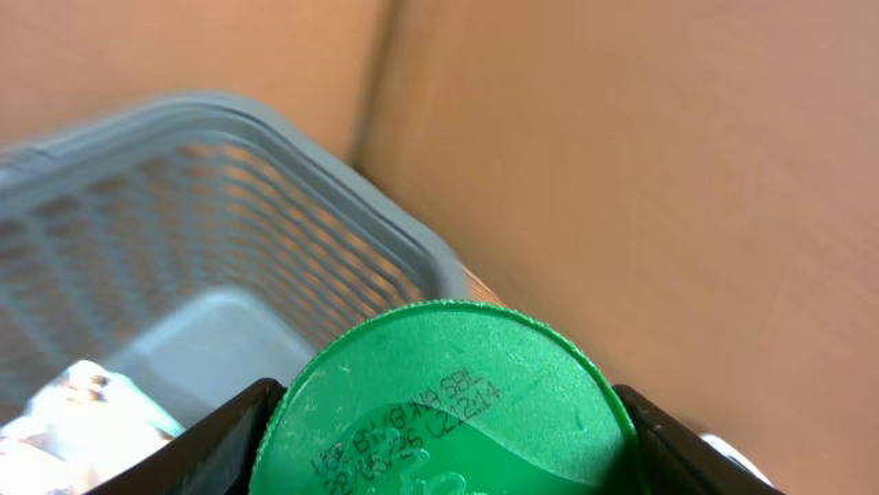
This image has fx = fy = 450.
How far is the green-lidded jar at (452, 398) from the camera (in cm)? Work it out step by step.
True size ~ 5.5 cm
Opposite edges: (284, 398), (617, 398)
Size in the image = 617 - 284 = 333 px
Depth = focal length * true size / size in the image = 450 * 5.5 / 333 = 7.4 cm
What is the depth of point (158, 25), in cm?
39.7
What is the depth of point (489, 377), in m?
0.072
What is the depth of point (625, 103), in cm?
47.1
